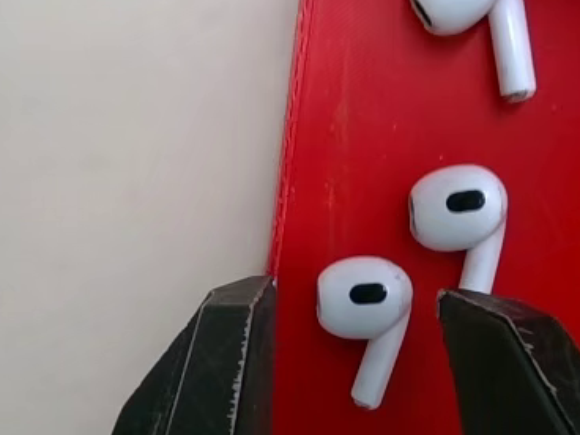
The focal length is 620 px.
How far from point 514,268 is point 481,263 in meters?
0.01

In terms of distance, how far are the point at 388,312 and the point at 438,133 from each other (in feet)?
0.11

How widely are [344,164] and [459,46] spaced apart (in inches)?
1.16

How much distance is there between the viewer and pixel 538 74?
11.4cm

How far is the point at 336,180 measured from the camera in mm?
116

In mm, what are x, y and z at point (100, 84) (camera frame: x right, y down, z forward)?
(-34, -24, 114)

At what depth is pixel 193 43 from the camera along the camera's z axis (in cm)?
11.3

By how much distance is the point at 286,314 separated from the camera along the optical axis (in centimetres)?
11.9

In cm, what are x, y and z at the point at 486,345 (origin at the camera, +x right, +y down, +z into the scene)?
(2.8, 1.8, 8.6)

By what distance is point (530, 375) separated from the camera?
2.70 inches

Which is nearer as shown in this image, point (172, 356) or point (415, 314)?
point (172, 356)

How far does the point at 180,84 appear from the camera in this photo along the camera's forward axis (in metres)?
0.11

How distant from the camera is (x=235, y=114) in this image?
0.12 meters

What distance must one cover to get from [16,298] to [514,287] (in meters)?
0.10

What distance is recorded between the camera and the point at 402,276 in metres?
0.11

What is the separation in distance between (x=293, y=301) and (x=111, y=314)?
0.115ft

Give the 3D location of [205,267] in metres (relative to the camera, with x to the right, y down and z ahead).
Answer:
(-0.016, 0.009, 0.118)

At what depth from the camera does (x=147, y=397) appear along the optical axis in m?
0.07

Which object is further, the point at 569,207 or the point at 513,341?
the point at 569,207

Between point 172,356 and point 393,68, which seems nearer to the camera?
point 172,356
